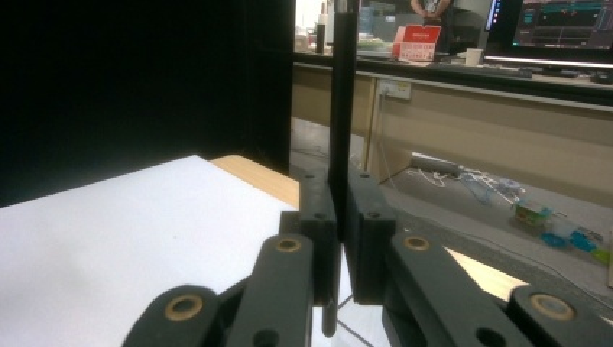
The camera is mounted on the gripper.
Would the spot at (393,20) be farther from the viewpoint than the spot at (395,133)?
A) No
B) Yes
B
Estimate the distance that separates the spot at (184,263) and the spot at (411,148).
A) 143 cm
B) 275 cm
A
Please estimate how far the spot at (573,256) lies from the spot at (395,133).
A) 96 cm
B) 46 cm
A
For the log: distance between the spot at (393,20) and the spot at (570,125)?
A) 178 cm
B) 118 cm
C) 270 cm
C
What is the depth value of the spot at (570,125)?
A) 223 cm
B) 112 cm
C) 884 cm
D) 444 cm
B
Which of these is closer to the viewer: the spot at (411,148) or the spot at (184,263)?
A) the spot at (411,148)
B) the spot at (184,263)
B
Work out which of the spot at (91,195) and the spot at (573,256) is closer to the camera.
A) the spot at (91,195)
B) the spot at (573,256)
A
